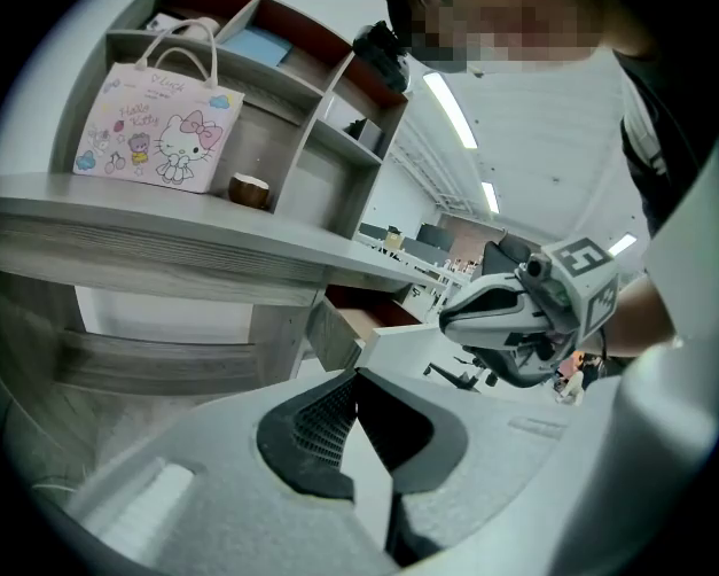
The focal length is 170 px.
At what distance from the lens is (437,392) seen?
72 millimetres

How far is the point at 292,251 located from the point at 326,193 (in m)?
0.514

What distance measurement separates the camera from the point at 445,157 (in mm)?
2603

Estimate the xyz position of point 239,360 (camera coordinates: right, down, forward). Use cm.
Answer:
(-34.4, 21.1, 41.5)

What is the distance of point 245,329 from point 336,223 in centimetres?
50.3

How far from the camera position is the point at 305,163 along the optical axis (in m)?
0.459

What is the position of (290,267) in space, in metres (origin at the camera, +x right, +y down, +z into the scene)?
(-0.076, -0.022, 0.182)

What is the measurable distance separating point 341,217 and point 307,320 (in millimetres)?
475

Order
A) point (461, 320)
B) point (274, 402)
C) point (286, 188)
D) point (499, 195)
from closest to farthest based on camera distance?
point (274, 402), point (461, 320), point (286, 188), point (499, 195)

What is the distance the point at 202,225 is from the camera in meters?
0.087

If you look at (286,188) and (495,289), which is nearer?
(495,289)

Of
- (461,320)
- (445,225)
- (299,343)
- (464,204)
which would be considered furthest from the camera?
(445,225)

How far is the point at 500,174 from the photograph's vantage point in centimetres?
223.3

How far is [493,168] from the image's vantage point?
2180 mm

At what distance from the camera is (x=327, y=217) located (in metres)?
0.593

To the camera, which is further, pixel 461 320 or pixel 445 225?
pixel 445 225

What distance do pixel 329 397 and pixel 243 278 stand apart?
0.144 metres

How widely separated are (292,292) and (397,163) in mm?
4307

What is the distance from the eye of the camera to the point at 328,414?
0.075m

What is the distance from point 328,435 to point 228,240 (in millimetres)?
138

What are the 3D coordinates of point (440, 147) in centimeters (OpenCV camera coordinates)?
(145.8, -250.1, 238.4)

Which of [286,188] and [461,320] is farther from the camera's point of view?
[286,188]

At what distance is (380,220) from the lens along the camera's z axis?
3.814 meters
